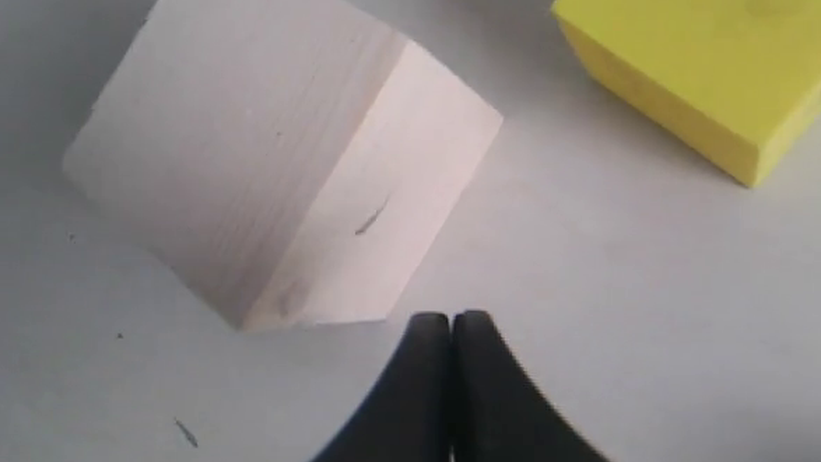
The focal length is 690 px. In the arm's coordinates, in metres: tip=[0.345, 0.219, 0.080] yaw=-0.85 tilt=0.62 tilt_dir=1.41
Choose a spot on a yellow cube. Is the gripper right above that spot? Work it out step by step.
Yellow cube: at (732, 2)
Spot straight below the gripper: (575, 315)
Offset right in the picture ≈ 0.046 m
Offset up in the picture ≈ 0.075 m
Picture right, in the arm's axes = (cos(yaw), sin(yaw)) = (cos(-0.85), sin(-0.85)) = (0.660, -0.751)
Picture up, in the arm's axes = (-sin(yaw), cos(yaw)) = (0.751, 0.660)
Move = offset right × picture right + offset up × picture up = 0.046 × (0.660, -0.751) + 0.075 × (0.751, 0.660) = (0.087, 0.015) m
Goal = tip + move = (0.345, 0.219) + (0.087, 0.015) = (0.432, 0.234) m
Length of the move = √(0.087² + 0.015²) = 0.088 m
Lined up (within 0.02 m)? 0.088 ≥ 0.02, so no
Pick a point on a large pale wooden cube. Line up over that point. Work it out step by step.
Large pale wooden cube: at (284, 146)
Spot straight below the gripper: (575, 315)
Offset right in the picture ≈ -0.057 m
Offset up in the picture ≈ 0.045 m
Picture right, in the arm's axes = (cos(yaw), sin(yaw)) = (cos(-0.85), sin(-0.85)) = (0.660, -0.751)
Picture up, in the arm's axes = (-sin(yaw), cos(yaw)) = (0.751, 0.660)
Move = offset right × picture right + offset up × picture up = -0.057 × (0.660, -0.751) + 0.045 × (0.751, 0.660) = (-0.004, 0.073) m
Goal = tip + move = (0.345, 0.219) + (-0.004, 0.073) = (0.341, 0.292) m
Length of the move = √((-0.004)² + 0.073²) = 0.073 m
Already lined up (within 0.02 m)? 0.073 ≥ 0.02, so no
